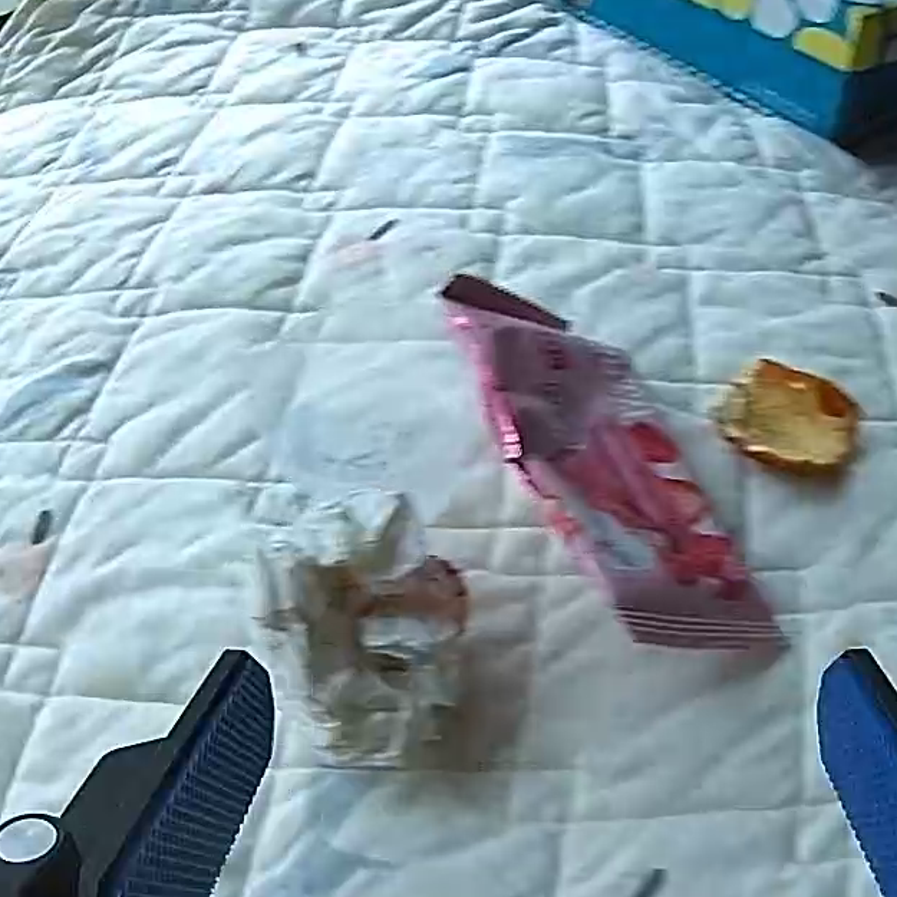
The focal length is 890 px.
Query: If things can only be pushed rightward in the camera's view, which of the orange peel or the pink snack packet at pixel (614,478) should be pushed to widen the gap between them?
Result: the orange peel
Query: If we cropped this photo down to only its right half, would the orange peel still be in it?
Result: yes
